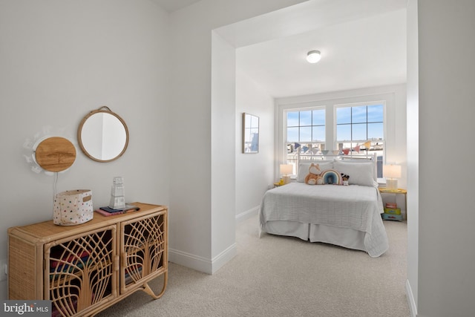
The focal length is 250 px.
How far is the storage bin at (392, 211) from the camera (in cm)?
429.9
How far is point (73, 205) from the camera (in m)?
1.48
